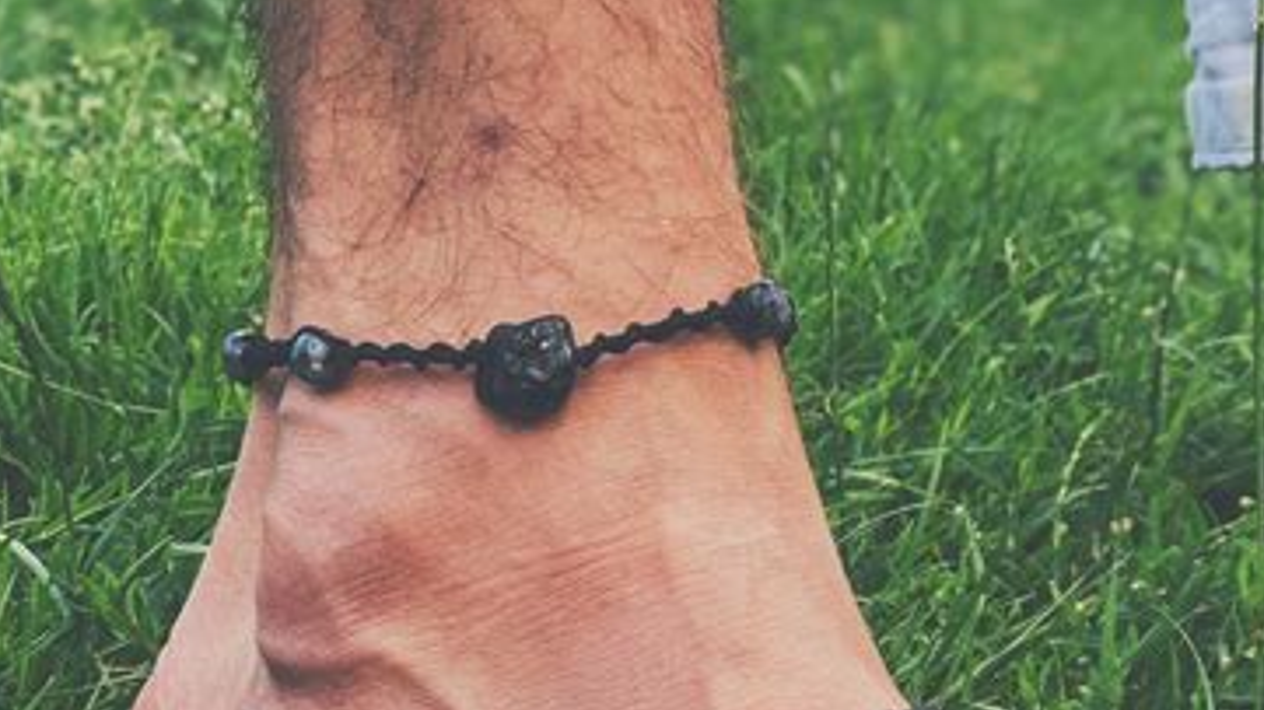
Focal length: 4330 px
Let me know the depth of the anklet at (505, 351).
Maybe 714 mm.
Along its longest axis, how long is the anklet at (505, 351)?
Maybe 93 mm.
